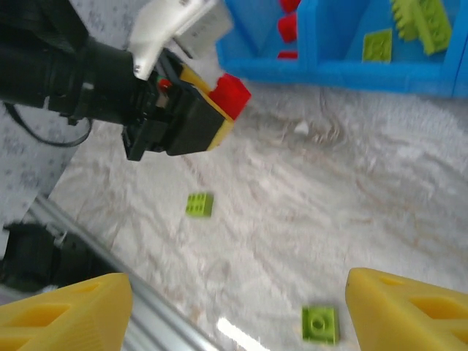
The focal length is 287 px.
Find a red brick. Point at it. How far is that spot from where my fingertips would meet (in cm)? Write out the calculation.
Where the fingertips would meet: pixel (238, 283), depth ≈ 9.3 cm
Red brick: pixel (230, 91), depth ≈ 26.5 cm
Forward = object depth − fingertip depth = 26.5 − 9.3 = 17.2 cm
Right of the fingertips ≈ -0.5 cm
Down from the fingertips ≈ -11.3 cm
Distance = √(forward² + right² + down²) = √(17.2² + (-0.5)² + (-11.3)²) = 20.6 cm
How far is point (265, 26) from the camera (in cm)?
48.0
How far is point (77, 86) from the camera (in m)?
0.186
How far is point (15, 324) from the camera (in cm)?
6.5
